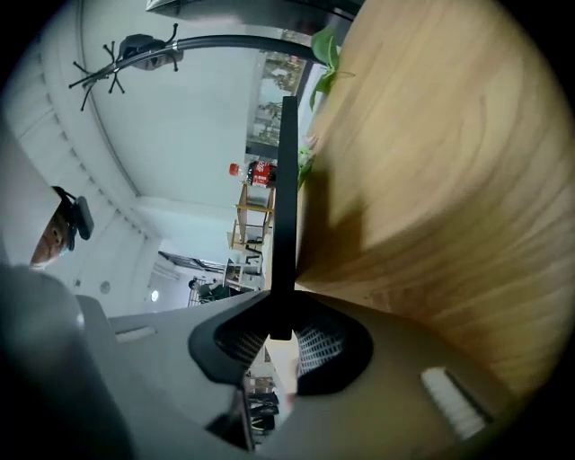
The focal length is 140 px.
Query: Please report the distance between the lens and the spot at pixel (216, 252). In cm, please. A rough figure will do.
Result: That's 273 cm.
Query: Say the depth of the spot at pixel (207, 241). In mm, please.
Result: 2230 mm or so.
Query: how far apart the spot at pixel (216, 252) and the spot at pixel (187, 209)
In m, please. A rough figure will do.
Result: roughly 1.40 m
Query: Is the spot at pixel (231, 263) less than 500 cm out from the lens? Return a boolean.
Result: True
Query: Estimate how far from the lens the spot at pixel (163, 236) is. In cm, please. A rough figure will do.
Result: I'd say 222 cm.
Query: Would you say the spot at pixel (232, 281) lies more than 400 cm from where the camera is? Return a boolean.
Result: False
